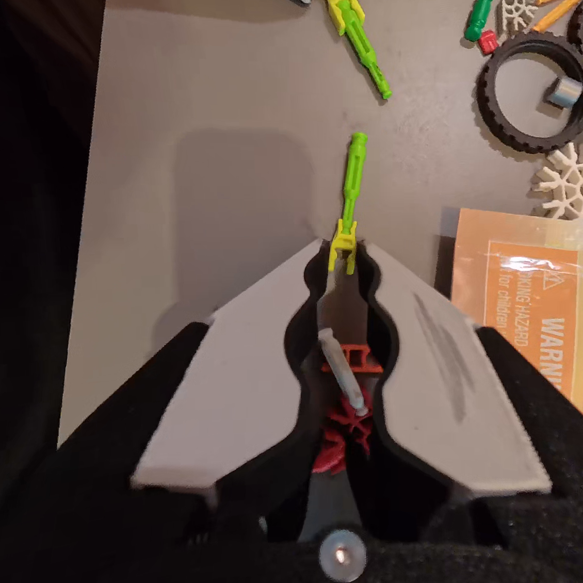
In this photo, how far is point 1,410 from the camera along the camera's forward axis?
160 millimetres

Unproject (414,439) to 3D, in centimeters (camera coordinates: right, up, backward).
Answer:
(2.1, -2.5, -6.8)

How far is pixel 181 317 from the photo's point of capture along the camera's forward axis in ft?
0.508

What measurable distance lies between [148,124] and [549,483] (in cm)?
15.9

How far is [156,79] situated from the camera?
156 mm

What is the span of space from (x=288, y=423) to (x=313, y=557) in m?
0.024

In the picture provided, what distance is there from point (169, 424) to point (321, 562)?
3.6cm

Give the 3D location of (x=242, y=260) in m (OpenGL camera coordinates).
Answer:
(-0.016, 0.011, -0.154)

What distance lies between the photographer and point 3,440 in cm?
16.0

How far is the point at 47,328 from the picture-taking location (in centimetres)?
16.4

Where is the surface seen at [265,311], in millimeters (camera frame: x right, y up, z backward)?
(-5, -5, -101)

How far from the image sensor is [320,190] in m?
0.153

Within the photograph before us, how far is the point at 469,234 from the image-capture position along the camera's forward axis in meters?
0.137

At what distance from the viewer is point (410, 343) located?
0.088 meters

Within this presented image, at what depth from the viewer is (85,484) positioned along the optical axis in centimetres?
6.8
